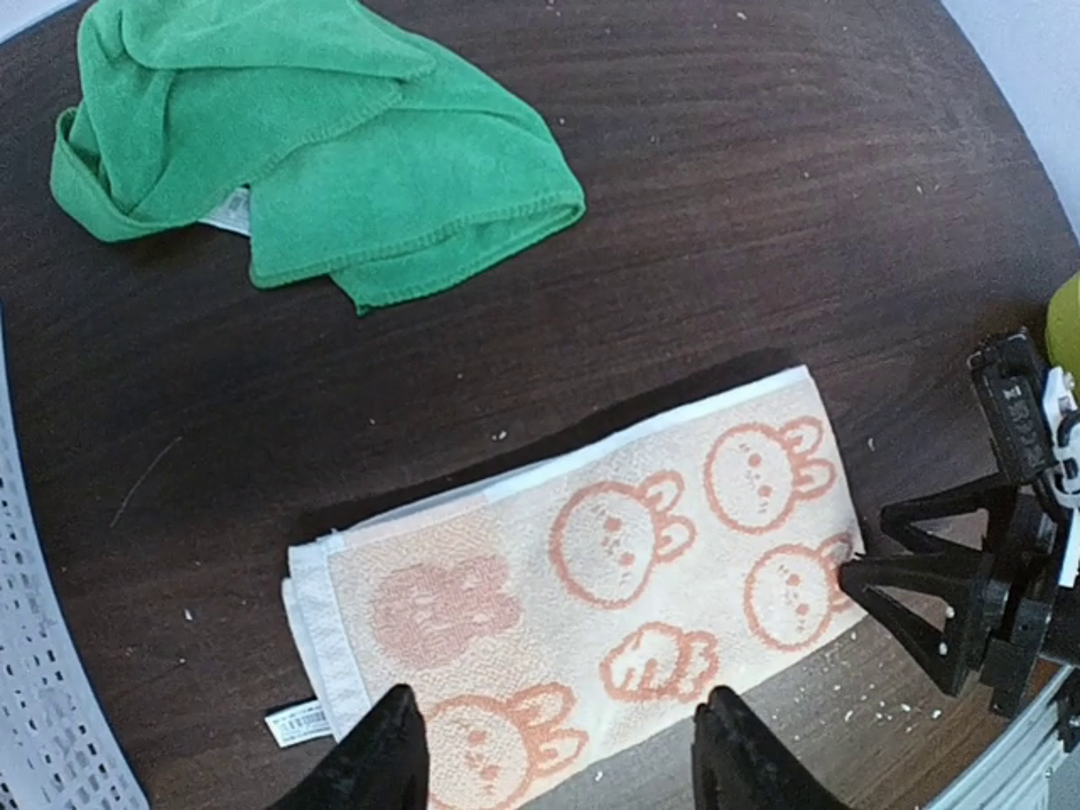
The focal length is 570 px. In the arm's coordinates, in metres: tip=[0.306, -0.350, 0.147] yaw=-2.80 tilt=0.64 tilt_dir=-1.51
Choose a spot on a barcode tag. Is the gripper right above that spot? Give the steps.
Barcode tag: pixel (297, 724)
Going straight down, the gripper lands at: (497, 617)
Error right in the picture ≈ -0.083 m
Error up in the picture ≈ -0.055 m
Picture right, in the arm's axes = (cos(yaw), sin(yaw)) = (cos(-2.80), sin(-2.80)) = (-0.942, -0.335)
Picture up, in the arm's axes = (-sin(yaw), cos(yaw)) = (0.335, -0.942)
Move = error right × picture right + error up × picture up = -0.083 × (-0.942, -0.335) + (-0.055) × (0.335, -0.942) = (0.060, 0.080) m
Goal = tip + move = (0.306, -0.350) + (0.060, 0.080) = (0.366, -0.270) m
Length of the move = √(0.060² + 0.080²) = 0.100 m
Lined up (within 0.02 m)? 0.100 ≥ 0.02, so no
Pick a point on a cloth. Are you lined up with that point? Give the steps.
Cloth: pixel (561, 603)
Going straight down, the gripper lands at: (497, 617)
Error right in the picture ≈ 0.024 m
Error up in the picture ≈ 0.005 m
Picture right, in the arm's axes = (cos(yaw), sin(yaw)) = (cos(-2.80), sin(-2.80)) = (-0.942, -0.335)
Picture up, in the arm's axes = (-sin(yaw), cos(yaw)) = (0.335, -0.942)
Move = error right × picture right + error up × picture up = 0.024 × (-0.942, -0.335) + 0.005 × (0.335, -0.942) = (-0.021, -0.013) m
Goal = tip + move = (0.306, -0.350) + (-0.021, -0.013) = (0.285, -0.363) m
Length of the move = √((-0.021)² + (-0.013)²) = 0.025 m
Lined up (within 0.02 m)? 0.025 ≥ 0.02, so no
